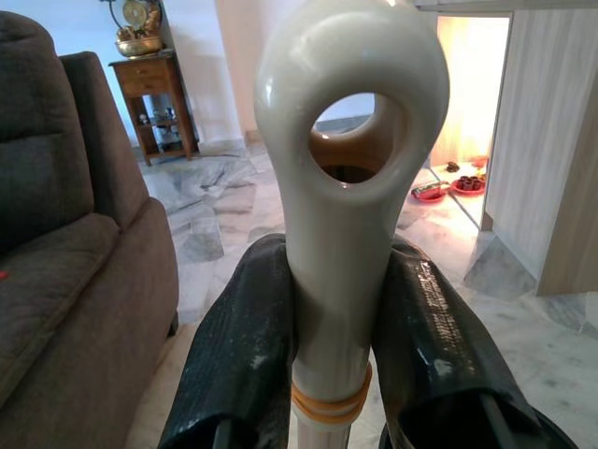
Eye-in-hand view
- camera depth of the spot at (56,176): 80 centimetres.
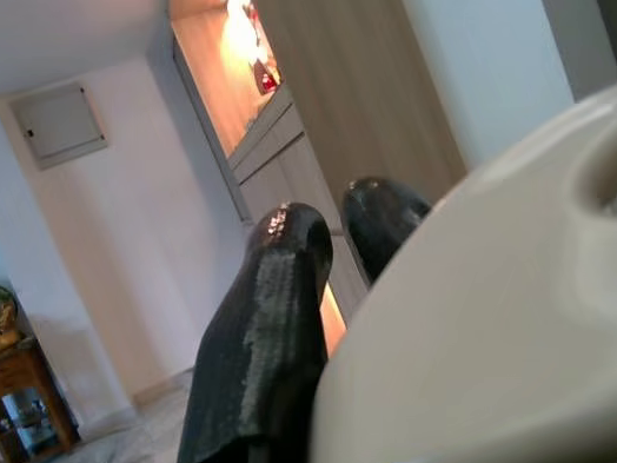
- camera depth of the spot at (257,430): 9 centimetres.
